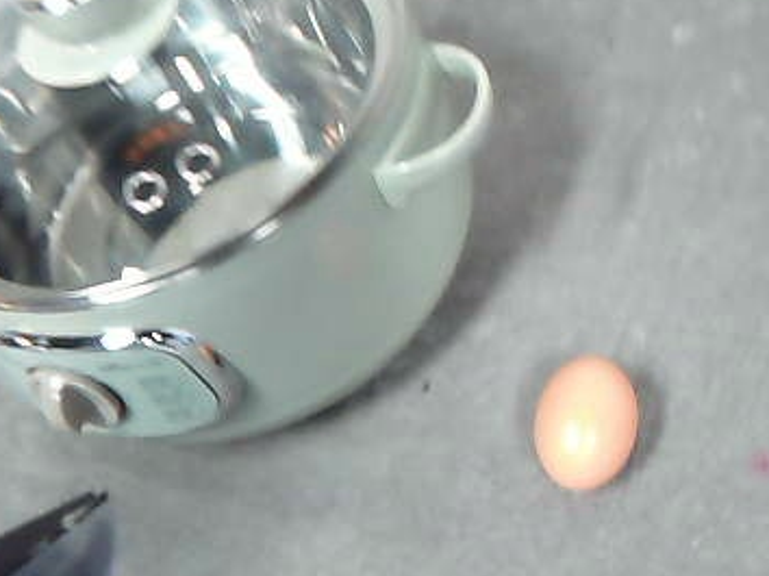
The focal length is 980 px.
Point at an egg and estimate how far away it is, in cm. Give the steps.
Location: (589, 407)
Opposite edges: (586, 357), (586, 490)
Span in the image = 490 - 357 = 133 px
Real span ≈ 5.6 cm
Distance = focal length * real span / span in the image = 980 * 5.6 / 133 = 41.3 cm
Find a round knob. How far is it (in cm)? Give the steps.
Location: (77, 403)
Opposite edges: (38, 401), (120, 401)
Span in the image = 120 - 38 = 82 px
Real span ≈ 3.3 cm
Distance = focal length * real span / span in the image = 980 * 3.3 / 82 = 39.4 cm
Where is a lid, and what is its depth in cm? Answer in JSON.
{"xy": [124, 109], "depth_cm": 49.0}
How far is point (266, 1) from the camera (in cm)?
46.9
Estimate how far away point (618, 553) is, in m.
0.41
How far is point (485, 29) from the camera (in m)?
0.59
